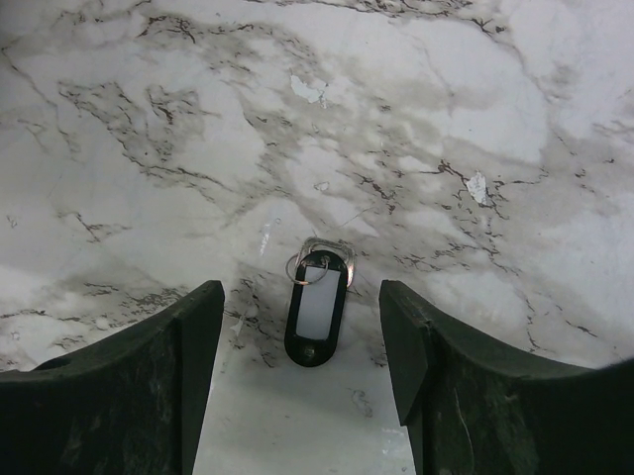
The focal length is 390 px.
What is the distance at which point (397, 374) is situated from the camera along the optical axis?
0.12 m

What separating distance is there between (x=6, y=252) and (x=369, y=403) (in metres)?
0.17

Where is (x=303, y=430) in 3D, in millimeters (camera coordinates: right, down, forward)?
(-6, 81, 164)

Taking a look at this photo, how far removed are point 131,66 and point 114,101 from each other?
1.8cm

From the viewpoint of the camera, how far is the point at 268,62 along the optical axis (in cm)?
17.3

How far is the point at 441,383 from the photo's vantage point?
83 millimetres

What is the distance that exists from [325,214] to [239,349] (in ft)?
0.23

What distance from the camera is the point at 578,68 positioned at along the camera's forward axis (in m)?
0.17

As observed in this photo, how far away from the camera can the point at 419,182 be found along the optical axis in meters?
0.17

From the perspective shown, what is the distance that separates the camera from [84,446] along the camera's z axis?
0.06 m

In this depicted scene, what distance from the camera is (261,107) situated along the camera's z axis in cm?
17.2

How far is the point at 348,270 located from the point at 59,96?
0.15 meters

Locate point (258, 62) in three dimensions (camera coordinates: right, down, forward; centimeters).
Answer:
(-2.7, -7.9, 17.3)

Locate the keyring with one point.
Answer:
(315,315)

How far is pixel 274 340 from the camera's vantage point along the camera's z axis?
166mm
